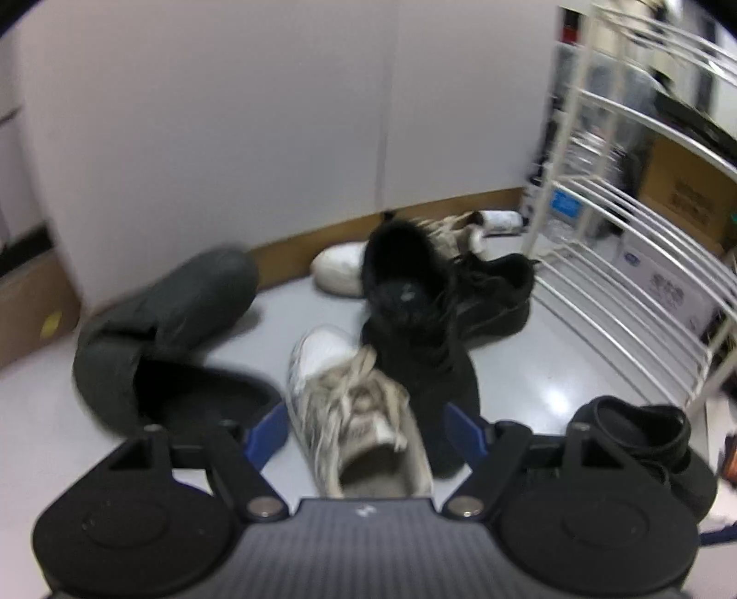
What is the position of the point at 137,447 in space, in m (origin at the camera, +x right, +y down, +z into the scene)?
(-0.067, 0.036, 0.078)

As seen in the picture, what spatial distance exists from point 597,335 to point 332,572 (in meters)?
0.64

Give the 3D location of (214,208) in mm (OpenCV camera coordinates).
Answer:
(-204, -154, 407)

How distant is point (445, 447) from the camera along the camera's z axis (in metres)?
0.34

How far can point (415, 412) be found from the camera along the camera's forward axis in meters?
0.34

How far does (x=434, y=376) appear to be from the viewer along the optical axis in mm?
344

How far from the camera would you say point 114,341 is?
361mm

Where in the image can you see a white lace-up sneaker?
(364, 415)

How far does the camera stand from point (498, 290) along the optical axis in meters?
0.43

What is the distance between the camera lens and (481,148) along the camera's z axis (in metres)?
0.60

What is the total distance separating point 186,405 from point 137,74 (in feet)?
1.28

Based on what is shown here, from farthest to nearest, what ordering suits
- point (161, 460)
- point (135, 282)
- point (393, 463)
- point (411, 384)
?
point (135, 282), point (411, 384), point (393, 463), point (161, 460)

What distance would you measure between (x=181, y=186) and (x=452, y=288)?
0.35 metres

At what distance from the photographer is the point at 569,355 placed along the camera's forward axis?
0.48 meters

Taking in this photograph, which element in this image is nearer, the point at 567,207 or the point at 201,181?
the point at 201,181

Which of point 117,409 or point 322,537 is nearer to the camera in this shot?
point 322,537

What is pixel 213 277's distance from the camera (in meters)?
0.42

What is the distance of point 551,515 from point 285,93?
0.47 meters
